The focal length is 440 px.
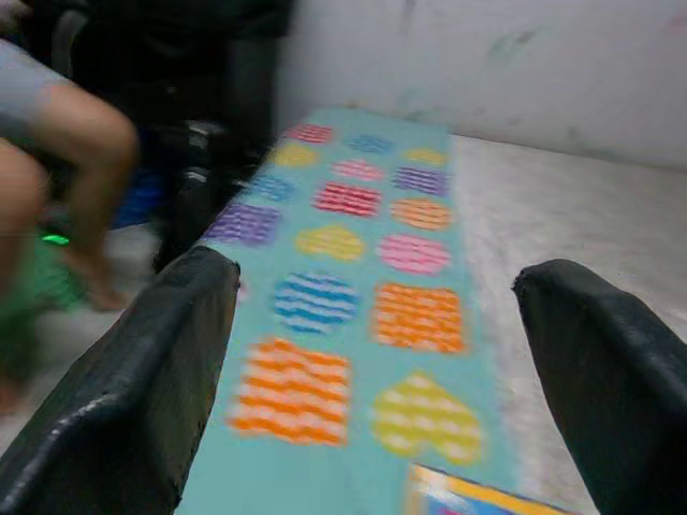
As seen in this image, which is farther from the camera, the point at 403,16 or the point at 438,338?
the point at 403,16

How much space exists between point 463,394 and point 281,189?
544mm

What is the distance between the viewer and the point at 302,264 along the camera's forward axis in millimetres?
685

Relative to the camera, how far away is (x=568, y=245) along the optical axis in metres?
0.843

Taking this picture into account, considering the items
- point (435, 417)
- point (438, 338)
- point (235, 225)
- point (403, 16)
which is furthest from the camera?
point (403, 16)

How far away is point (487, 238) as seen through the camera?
0.828m

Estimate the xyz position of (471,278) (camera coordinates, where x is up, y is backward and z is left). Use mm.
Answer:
(-39, -712, -207)

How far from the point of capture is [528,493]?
1.396ft

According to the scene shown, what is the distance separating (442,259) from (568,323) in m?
0.680

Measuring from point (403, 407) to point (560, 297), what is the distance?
0.434 meters

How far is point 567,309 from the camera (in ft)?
0.268

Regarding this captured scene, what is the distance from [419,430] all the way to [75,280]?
35.31 inches

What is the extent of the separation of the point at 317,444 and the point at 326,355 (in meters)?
0.120

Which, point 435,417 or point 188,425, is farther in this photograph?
point 435,417

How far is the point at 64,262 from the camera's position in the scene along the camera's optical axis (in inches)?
38.39

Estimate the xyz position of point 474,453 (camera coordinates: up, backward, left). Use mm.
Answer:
(-205, -452, -135)

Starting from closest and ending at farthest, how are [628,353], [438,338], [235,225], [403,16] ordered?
[628,353], [438,338], [235,225], [403,16]

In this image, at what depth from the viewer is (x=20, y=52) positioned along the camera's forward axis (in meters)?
0.809

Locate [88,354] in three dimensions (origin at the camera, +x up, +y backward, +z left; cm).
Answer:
(-1.4, -6.1, 3.6)

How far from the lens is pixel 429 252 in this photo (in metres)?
0.761

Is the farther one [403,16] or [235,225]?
[403,16]

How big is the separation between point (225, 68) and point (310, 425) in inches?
33.90

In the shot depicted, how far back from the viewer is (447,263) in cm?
73.8
